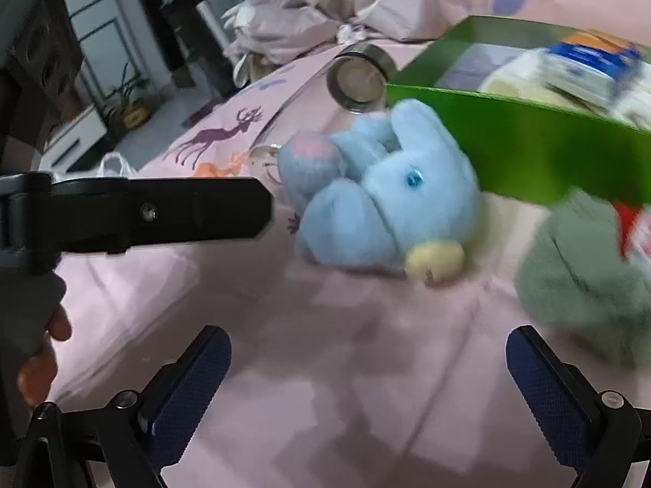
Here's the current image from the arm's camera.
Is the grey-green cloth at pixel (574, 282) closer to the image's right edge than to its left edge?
Yes

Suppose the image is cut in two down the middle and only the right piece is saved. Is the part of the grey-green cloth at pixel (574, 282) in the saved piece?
Yes

